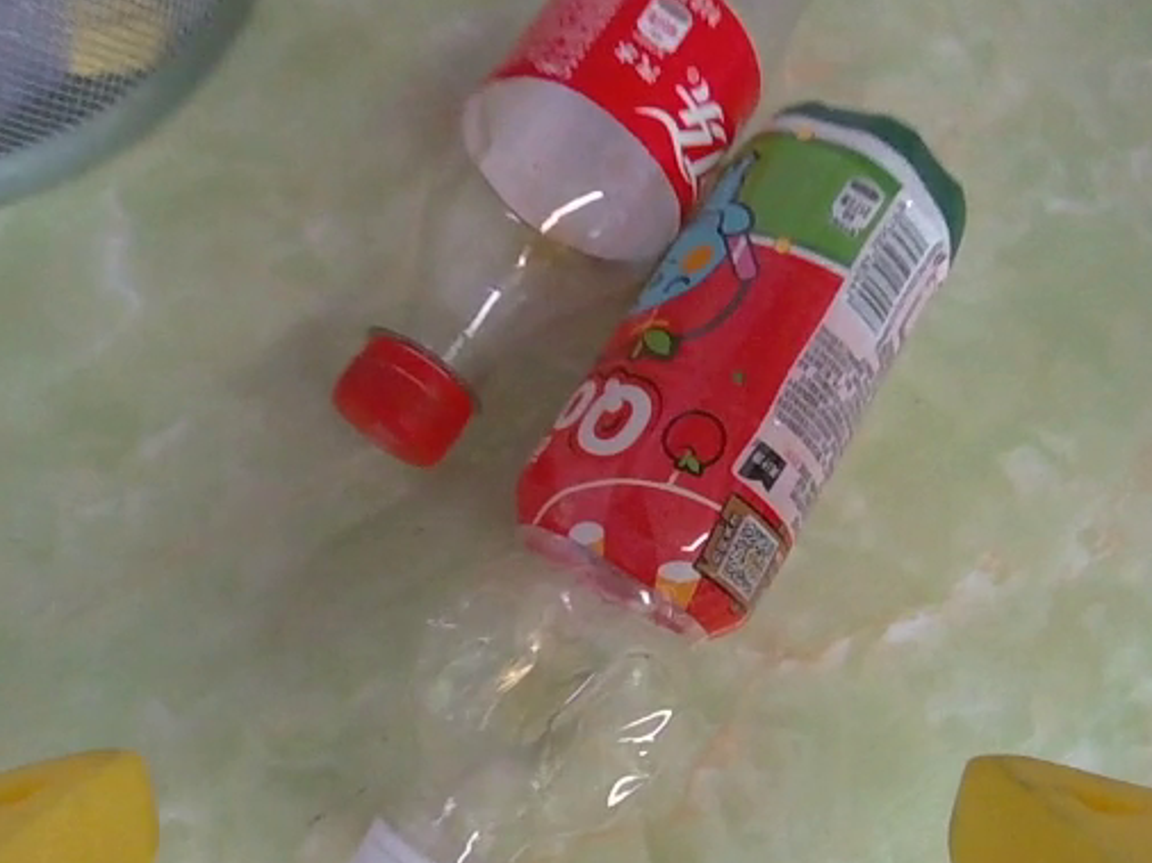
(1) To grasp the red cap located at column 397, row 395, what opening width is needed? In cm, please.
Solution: Approximately 2.8 cm
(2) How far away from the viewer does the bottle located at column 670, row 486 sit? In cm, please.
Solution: Approximately 17.8 cm
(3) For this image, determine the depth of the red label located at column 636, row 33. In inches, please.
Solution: Approximately 8.1 in
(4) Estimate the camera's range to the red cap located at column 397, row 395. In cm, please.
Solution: Approximately 19.7 cm
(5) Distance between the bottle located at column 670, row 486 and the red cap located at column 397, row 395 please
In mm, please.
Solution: Approximately 64 mm
